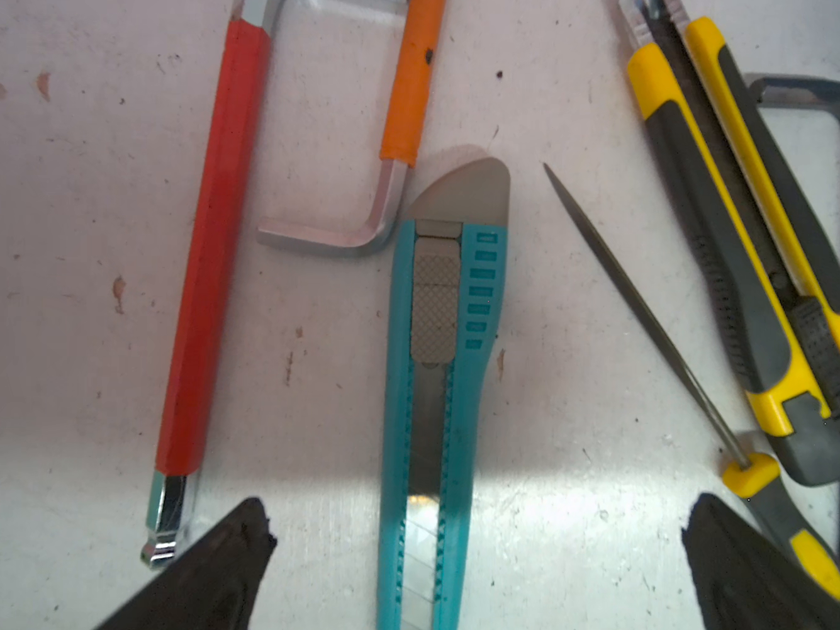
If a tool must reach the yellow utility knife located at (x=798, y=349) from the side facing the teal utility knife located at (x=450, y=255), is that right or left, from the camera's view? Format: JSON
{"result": "left"}
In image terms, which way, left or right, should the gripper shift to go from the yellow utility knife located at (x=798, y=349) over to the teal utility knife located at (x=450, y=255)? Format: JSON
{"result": "left"}
